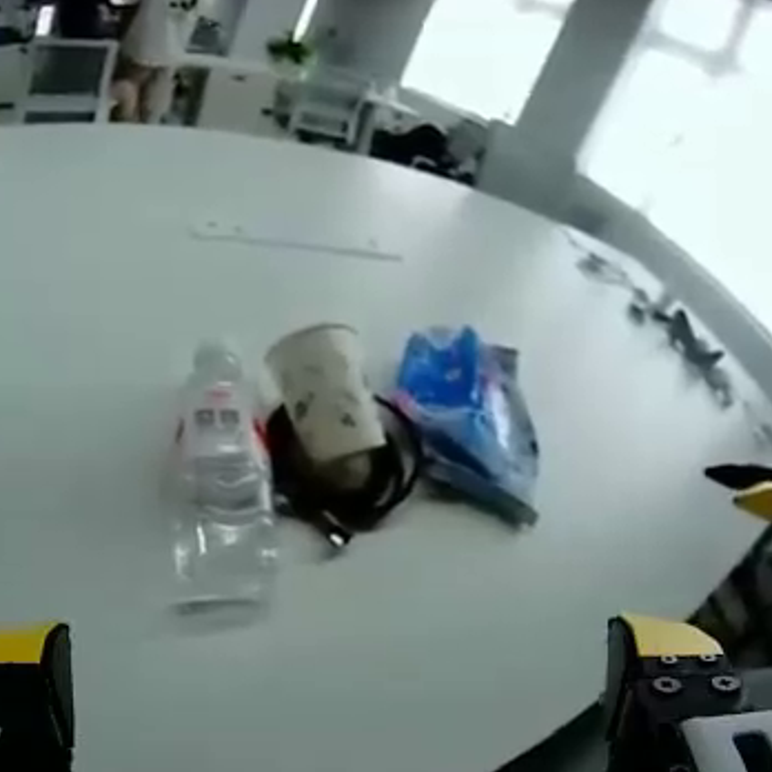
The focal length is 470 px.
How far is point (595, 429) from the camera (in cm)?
49.3
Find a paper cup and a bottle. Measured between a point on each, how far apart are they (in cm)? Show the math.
Paper cup: pixel (316, 362), depth: about 29.1 cm
Bottle: pixel (227, 544), depth: about 26.8 cm
Gap in the image plane: about 12.1 cm
Depth gap = 29.1 - 26.8 = 2.3 cm
Distance = sqrt(gap in the image plane^2 + depth gap^2) = sqrt(12.1^2 + 2.3^2) = 12.3 cm
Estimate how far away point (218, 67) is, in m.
2.310
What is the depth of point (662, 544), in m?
0.391
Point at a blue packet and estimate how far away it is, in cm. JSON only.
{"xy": [460, 391], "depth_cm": 37.8}
